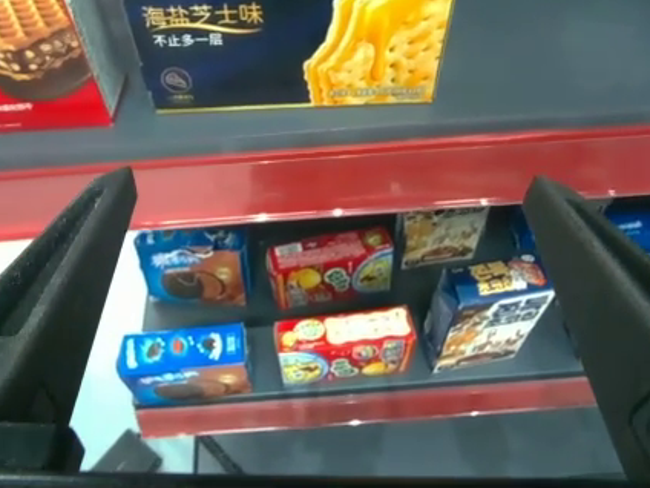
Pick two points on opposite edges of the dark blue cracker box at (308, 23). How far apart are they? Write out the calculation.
Physical size: about 15.5 cm
Opposite edges: (129, 23), (449, 23)
Size in pixels = 449 - 129 = 320 px
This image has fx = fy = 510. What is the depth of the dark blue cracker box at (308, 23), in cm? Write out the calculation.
Depth = focal length * physical size / size in pixels = 510 * 15.5 / 320 = 24.7 cm
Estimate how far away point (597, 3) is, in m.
0.337
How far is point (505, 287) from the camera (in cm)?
48.9
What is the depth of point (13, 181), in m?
0.280
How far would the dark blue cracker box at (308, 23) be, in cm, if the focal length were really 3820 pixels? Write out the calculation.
Depth = focal length * physical size / size in pixels = 3820 * 15.5 / 320 = 185.0 cm
